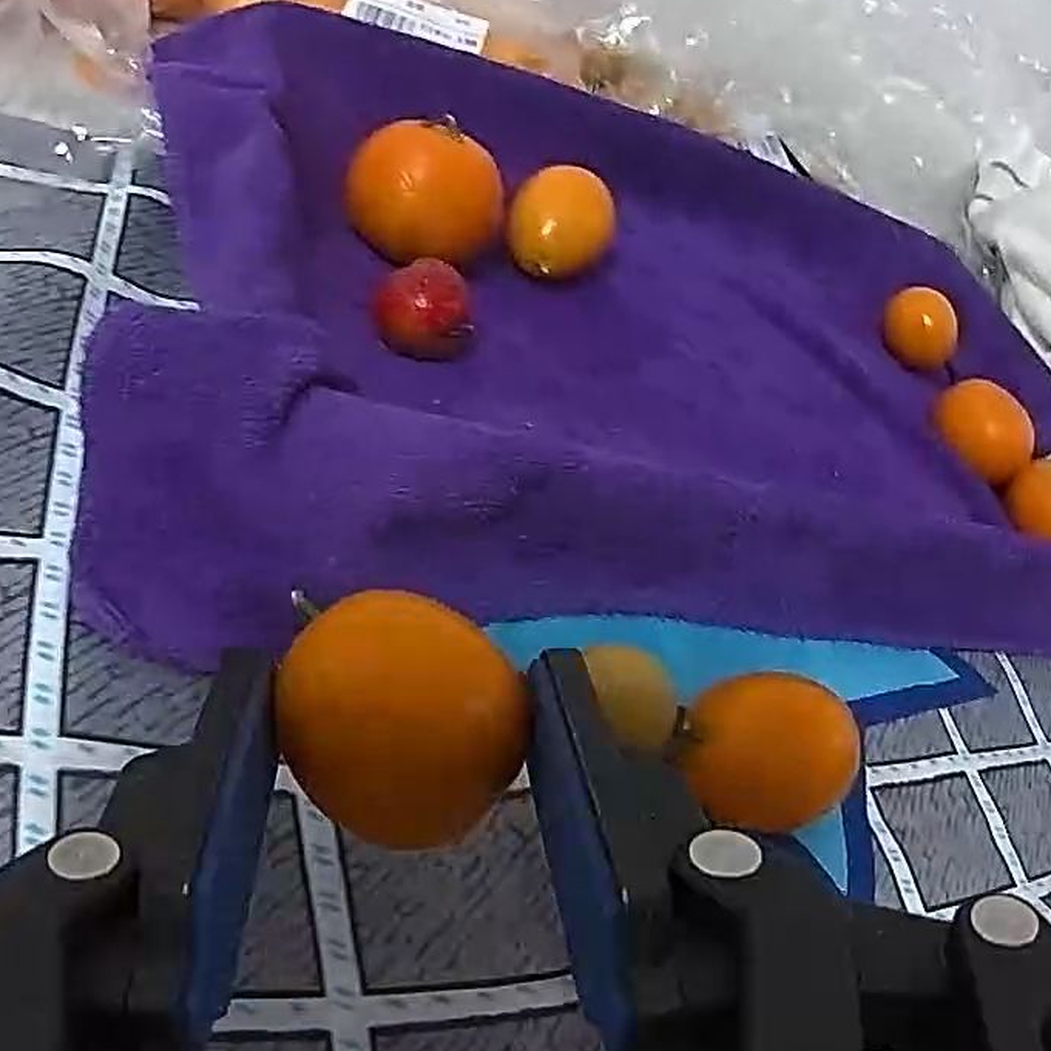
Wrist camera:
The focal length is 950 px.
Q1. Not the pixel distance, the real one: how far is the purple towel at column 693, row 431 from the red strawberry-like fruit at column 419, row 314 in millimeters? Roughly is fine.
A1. 86

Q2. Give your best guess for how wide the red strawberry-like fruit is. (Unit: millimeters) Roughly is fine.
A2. 23

